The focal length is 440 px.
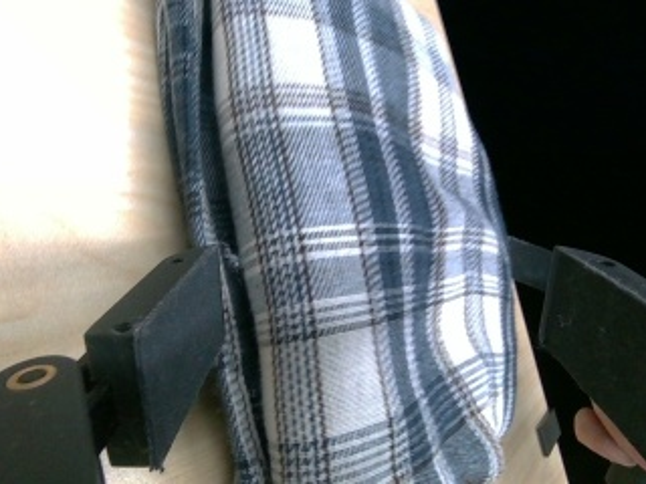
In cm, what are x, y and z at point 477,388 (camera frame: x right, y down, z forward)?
(5.3, 5.0, 14.7)

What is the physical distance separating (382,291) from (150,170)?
3.05 inches

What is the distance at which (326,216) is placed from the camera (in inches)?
4.54

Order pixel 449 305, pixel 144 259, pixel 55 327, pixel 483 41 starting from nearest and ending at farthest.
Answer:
pixel 55 327, pixel 144 259, pixel 449 305, pixel 483 41

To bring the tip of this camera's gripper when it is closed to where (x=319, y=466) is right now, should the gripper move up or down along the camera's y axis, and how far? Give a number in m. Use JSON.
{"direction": "down", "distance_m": 0.044}

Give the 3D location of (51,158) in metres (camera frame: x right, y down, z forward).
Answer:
(-0.068, -0.021, 0.114)

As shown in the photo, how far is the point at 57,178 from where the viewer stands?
114 mm

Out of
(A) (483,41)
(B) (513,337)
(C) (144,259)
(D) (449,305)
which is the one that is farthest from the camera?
(A) (483,41)

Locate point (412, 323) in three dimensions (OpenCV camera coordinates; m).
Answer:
(0.027, 0.025, 0.132)

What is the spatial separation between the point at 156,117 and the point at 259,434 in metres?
0.10

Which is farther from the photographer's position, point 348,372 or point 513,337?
point 513,337

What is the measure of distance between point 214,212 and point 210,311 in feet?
0.14

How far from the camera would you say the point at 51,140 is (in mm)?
115

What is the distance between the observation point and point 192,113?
129 mm

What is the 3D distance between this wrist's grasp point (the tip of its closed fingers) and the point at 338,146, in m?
0.04

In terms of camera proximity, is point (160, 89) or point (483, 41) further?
point (483, 41)

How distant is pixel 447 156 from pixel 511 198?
105.3cm

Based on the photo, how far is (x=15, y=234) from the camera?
4.07 inches

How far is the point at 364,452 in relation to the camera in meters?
0.10

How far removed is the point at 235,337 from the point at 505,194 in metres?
1.15

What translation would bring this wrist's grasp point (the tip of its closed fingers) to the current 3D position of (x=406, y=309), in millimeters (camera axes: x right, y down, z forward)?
(9, 12, 15)

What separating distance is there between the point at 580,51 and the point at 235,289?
1194mm

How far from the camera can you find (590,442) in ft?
0.83

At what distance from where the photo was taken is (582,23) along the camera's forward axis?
1005 millimetres

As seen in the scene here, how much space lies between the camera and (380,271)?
12.0 cm

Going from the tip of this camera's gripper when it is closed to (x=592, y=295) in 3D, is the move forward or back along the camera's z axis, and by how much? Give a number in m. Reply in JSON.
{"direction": "back", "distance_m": 0.031}
